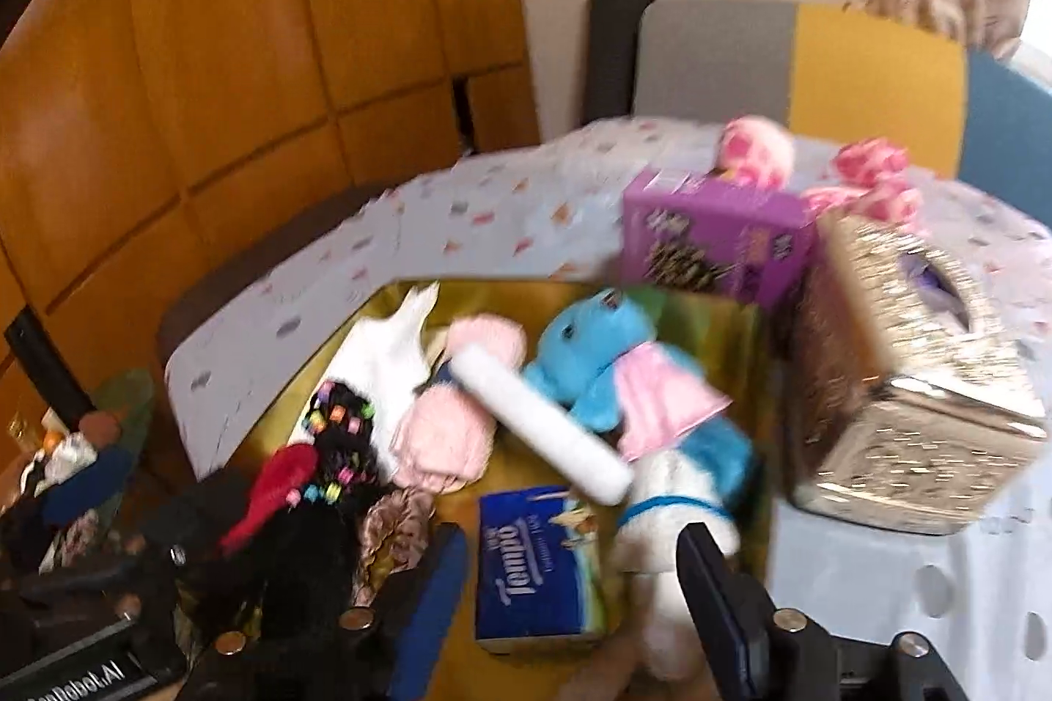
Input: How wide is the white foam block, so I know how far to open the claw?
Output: 2.0 centimetres
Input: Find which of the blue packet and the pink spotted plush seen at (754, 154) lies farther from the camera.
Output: The pink spotted plush
